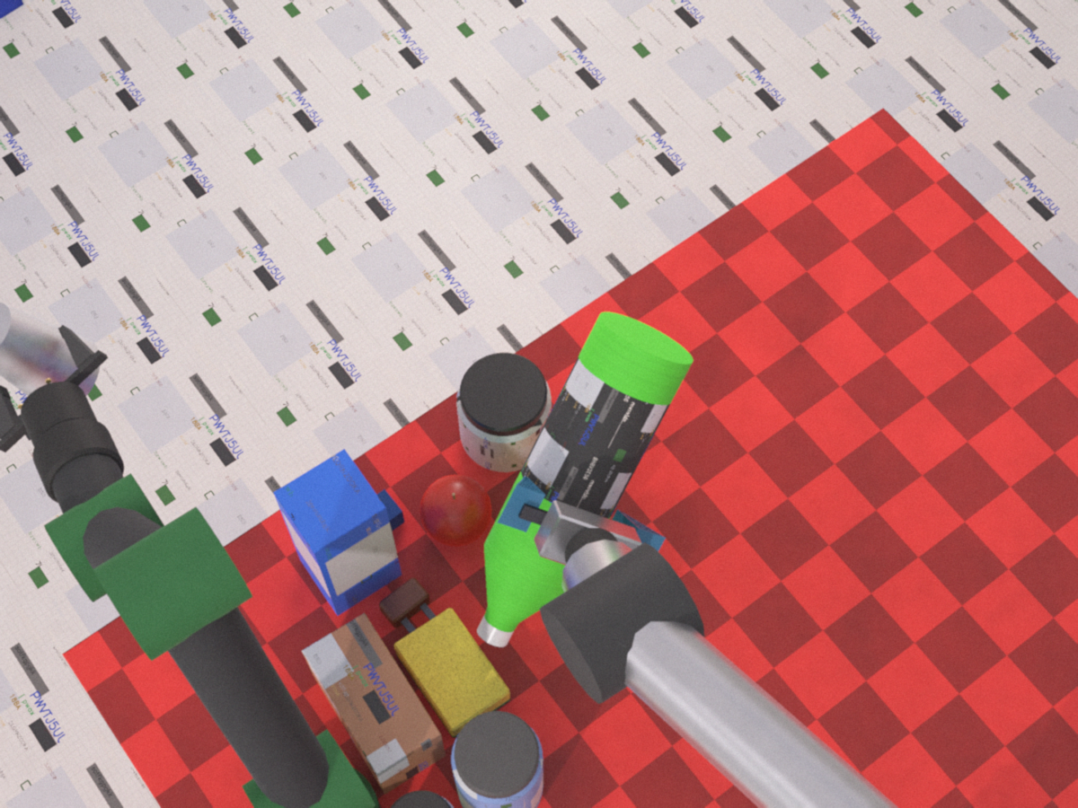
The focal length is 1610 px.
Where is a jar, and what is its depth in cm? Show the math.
Pixel: (502, 410)
Endpoints: (473, 460), (525, 357)
Size in the image = √((525 - 473)² + (460 - 357)²) = 115 px
Physical size ≈ 11.3 cm
Depth = focal length · physical size / size in the image = 1610 · 11.3 / 115 = 158.2 cm
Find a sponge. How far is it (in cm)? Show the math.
Pixel: (452, 671)
Endpoints: (422, 692), (482, 652)
Size in the image = √((482 - 422)² + (692 - 652)²) = 72 px
Physical size ≈ 6.4 cm
Depth = focal length · physical size / size in the image = 1610 · 6.4 / 72 = 143.1 cm
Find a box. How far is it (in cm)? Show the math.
Pixel: (375, 703)
Endpoints: (332, 632), (417, 772)
Size in the image = √((417 - 332)² + (772 - 632)²) = 164 px
Physical size ≈ 14.3 cm
Depth = focal length · physical size / size in the image = 1610 · 14.3 / 164 = 140.4 cm
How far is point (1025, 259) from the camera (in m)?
1.645
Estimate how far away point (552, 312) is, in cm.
232.9
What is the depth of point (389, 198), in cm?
241.2
